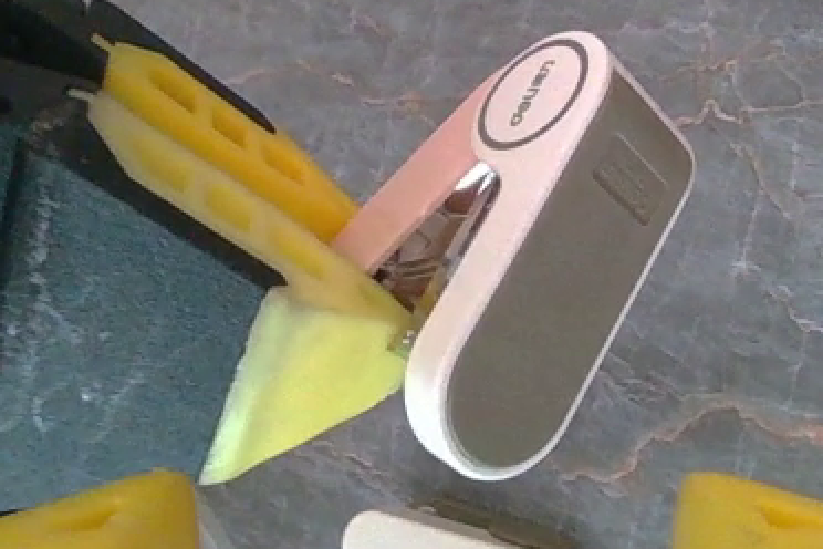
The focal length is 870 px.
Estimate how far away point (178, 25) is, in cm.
46.6
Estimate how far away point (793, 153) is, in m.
0.264
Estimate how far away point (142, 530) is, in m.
0.078
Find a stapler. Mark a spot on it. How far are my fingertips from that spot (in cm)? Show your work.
Where the fingertips would meet: at (437, 515), depth ≈ 9.3 cm
Stapler: at (521, 229), depth ≈ 11.9 cm
Ahead = object depth - fingertip depth = 11.9 - 9.3 = 2.6 cm
Right of the fingertips ≈ 1.2 cm
Down from the fingertips ≈ -3.0 cm
Straight-line distance = sqrt(ahead^2 + right^2 + down^2) = sqrt(2.6^2 + 1.2^2 + (-3.0)^2) = 4.1 cm
